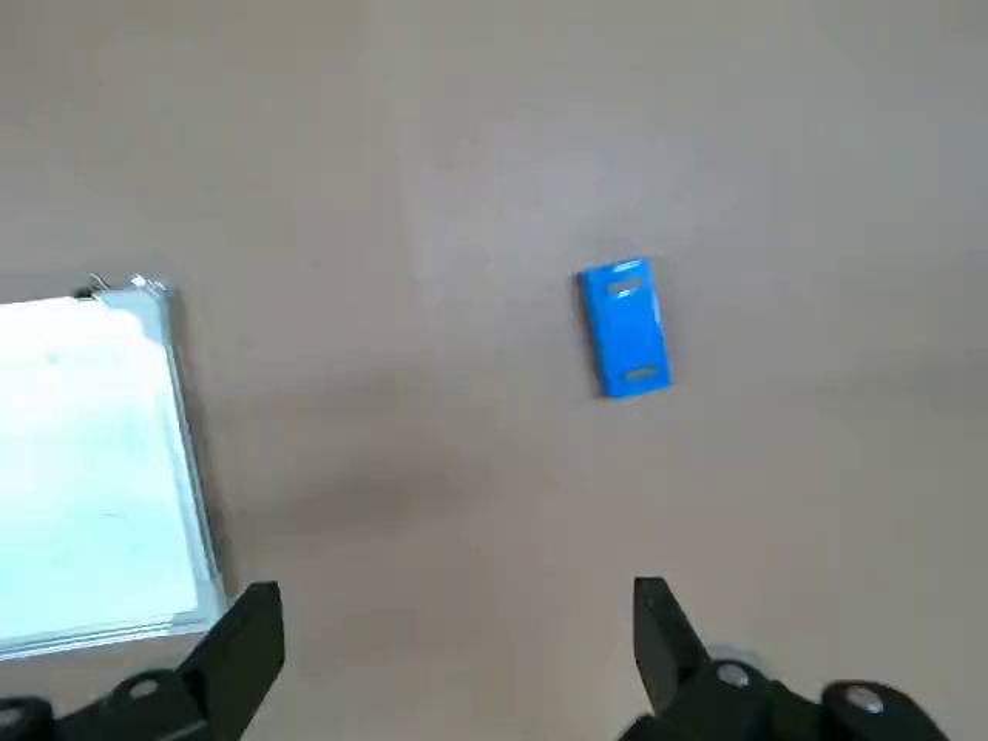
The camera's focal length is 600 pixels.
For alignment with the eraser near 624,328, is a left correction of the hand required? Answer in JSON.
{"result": false}
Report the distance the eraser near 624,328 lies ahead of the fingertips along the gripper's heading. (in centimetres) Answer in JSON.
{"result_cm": 33.5}
